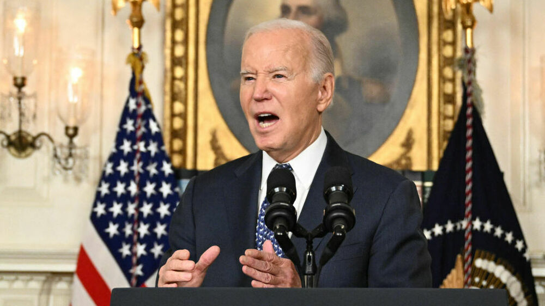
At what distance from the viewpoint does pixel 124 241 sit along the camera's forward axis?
10.3 m

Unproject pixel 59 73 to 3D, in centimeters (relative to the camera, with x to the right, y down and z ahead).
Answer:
(-150, -56, 1070)

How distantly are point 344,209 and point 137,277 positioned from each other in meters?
6.70

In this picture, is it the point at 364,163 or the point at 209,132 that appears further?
the point at 209,132

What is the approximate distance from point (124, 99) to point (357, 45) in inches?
67.7

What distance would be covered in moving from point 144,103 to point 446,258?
231cm

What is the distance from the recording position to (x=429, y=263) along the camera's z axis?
503 cm

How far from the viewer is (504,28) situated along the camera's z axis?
1098cm

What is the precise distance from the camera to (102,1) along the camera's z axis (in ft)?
36.1

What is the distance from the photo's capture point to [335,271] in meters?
4.94

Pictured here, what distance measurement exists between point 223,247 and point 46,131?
5.70 meters

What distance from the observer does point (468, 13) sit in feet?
33.6

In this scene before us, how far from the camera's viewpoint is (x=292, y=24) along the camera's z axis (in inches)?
212

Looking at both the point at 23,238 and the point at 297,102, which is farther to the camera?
the point at 23,238

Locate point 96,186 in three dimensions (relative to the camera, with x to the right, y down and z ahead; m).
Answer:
(-1.25, 0.24, 10.77)

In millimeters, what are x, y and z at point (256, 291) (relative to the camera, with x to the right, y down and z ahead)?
(-30, 271, 2975)

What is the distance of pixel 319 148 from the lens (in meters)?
5.59

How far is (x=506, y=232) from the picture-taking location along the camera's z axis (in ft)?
32.7

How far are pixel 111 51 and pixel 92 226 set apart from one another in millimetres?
1376

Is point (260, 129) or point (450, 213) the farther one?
point (450, 213)

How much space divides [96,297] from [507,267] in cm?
272
